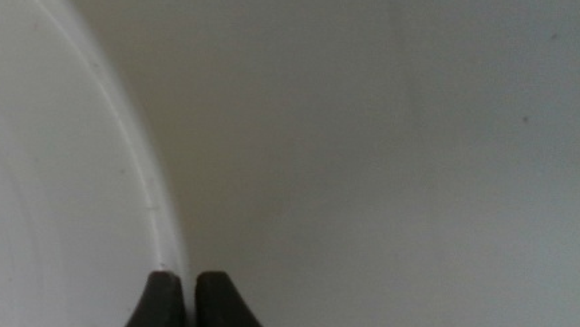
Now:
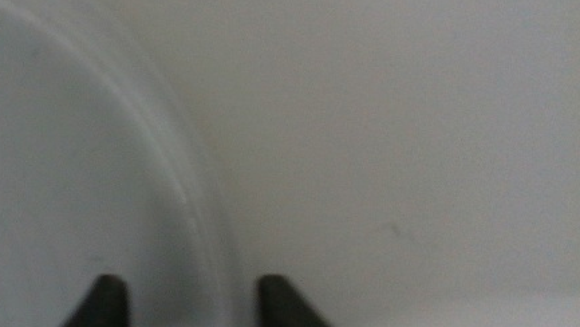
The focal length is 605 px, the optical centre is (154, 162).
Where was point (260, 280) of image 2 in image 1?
on the gripper
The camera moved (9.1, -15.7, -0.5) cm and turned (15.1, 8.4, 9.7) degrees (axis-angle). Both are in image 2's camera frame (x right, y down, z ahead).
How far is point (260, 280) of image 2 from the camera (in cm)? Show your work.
Same point in image 1: it moves with the camera, so can't triangulate
Depth ~ 11.4 cm
